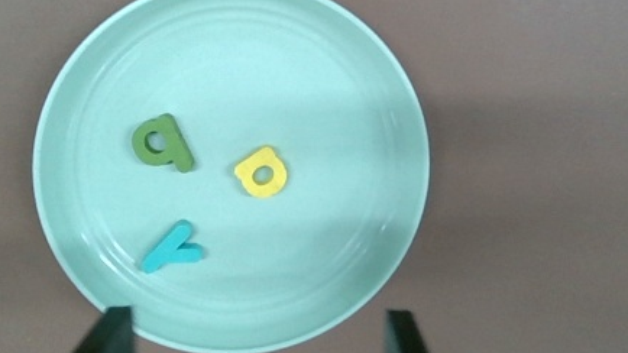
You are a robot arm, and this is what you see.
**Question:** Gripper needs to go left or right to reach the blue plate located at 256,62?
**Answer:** I'd say left.

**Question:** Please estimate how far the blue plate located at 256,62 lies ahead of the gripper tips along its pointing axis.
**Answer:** Roughly 0.137 m.

